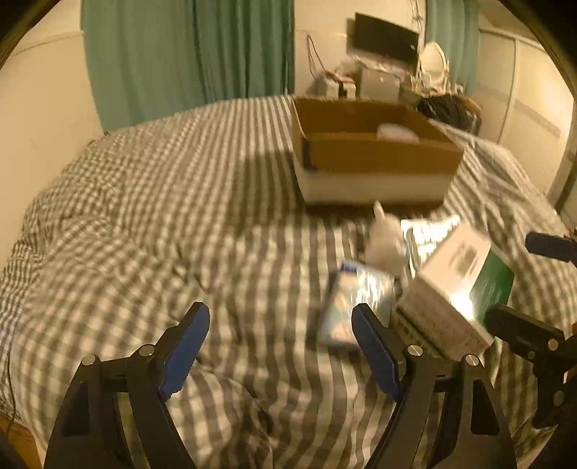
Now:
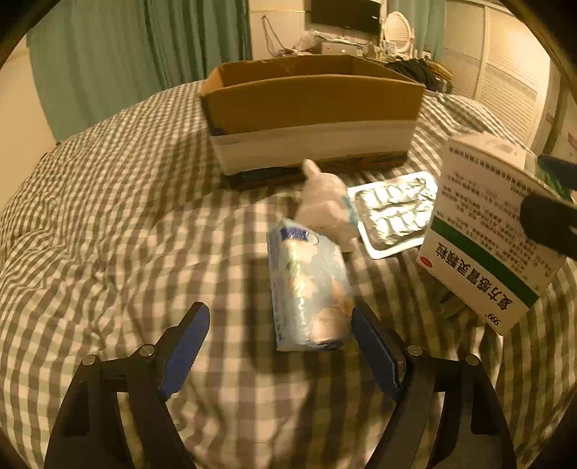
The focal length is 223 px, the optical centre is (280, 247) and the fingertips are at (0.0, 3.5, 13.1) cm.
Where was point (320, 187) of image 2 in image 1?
[387, 228]
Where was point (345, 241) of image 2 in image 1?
[397, 269]
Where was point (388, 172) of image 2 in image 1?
[427, 213]
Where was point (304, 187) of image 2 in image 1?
[373, 225]
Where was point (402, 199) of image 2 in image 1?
[439, 240]
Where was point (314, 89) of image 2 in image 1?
[387, 150]
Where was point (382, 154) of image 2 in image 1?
[425, 200]
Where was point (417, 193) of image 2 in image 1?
[450, 236]
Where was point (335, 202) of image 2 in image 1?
[398, 241]
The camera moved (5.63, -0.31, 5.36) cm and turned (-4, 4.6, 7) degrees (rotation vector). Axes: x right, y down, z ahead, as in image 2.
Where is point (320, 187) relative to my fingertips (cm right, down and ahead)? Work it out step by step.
In image 1: (387, 228)
Lens distortion: too large to triangulate
Depth by eye ≈ 15.5 cm
Right of the camera ≈ 2.9 cm
Down from the camera ≈ -4.3 cm
From the fingertips = (right, down, depth) - fingertips = (2.9, -4.3, 15.5) - (0.0, 3.5, 13.1) = (2.9, -7.8, 2.4) cm
Between the fingers? no
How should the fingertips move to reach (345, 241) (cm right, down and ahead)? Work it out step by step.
In image 1: (397, 269)
Lens distortion: too large to triangulate
Depth by eye ≈ 15.3 cm
Right of the camera ≈ 4.6 cm
Down from the camera ≈ -0.5 cm
From the fingertips = (right, down, depth) - fingertips = (4.6, -0.5, 15.3) - (0.0, 3.5, 13.1) = (4.6, -4.0, 2.2) cm
Between the fingers? no
